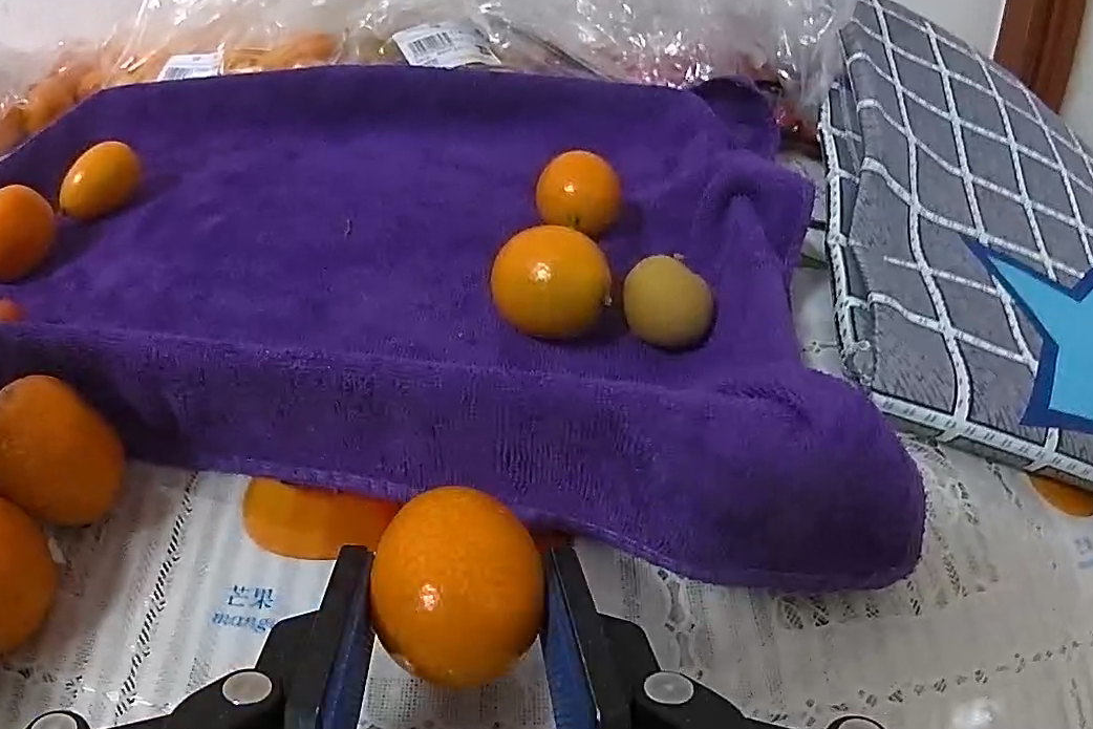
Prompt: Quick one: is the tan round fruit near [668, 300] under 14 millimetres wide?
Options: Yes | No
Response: No

